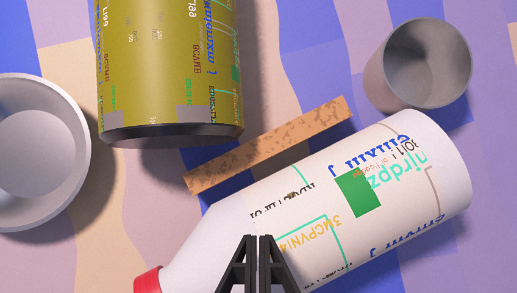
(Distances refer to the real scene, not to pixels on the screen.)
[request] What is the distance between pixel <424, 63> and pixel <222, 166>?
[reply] About 5.8 in
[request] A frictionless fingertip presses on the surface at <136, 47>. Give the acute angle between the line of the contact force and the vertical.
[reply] About 14 degrees
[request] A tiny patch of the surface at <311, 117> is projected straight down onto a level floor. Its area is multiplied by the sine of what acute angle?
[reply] About 90 degrees
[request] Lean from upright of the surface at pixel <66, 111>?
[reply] About 41 degrees
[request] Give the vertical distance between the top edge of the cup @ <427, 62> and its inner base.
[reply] About 1.5 in
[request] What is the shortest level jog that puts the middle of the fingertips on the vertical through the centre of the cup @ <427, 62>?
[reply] About 5.1 in
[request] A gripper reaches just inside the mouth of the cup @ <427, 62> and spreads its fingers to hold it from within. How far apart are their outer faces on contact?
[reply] About 1.9 in
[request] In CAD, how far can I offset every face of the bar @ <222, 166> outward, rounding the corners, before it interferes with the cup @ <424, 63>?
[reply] About 0.8 in
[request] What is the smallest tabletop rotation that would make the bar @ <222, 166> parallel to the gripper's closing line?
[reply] About 27 degrees
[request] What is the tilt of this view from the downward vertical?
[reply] About 5 degrees
